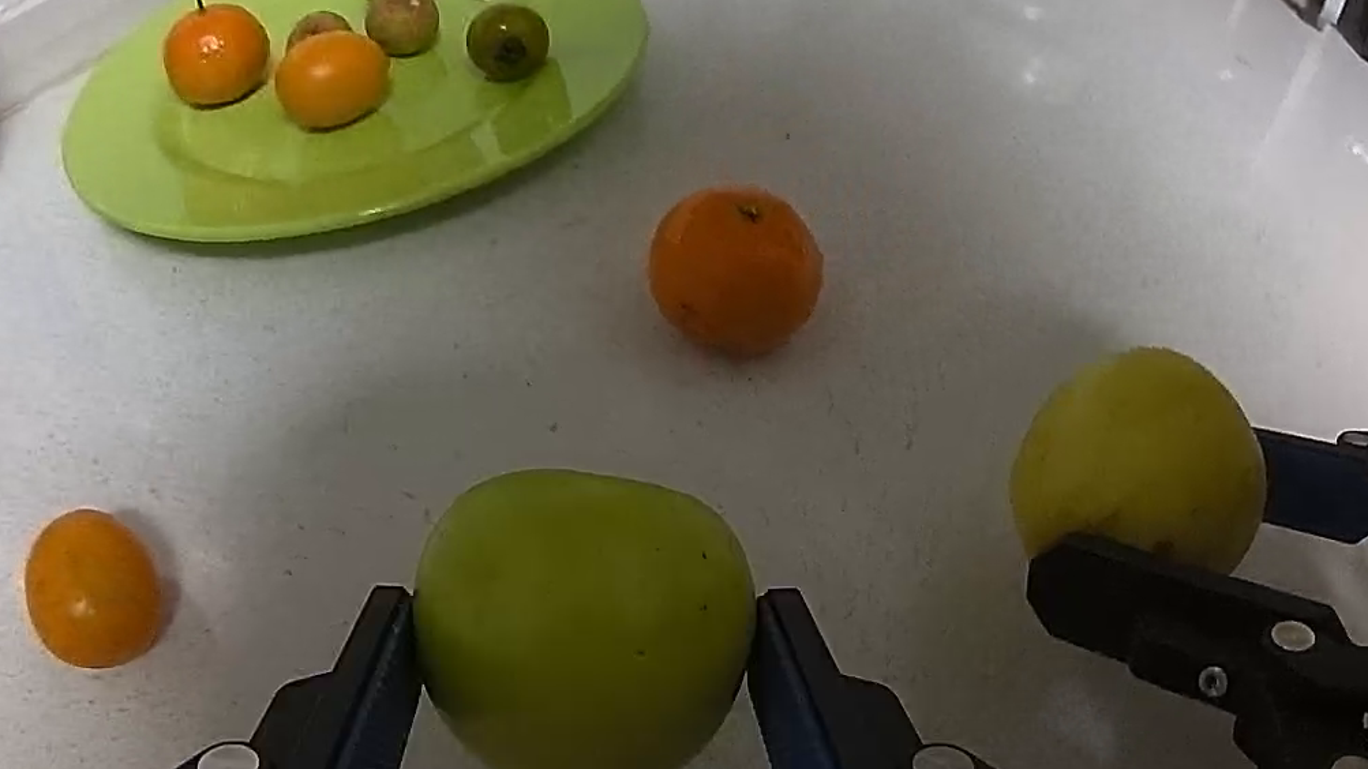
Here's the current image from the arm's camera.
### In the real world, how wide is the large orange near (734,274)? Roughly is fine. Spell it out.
four centimetres

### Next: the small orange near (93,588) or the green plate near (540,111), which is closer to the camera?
the small orange

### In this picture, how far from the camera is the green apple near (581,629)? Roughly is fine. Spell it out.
ten centimetres

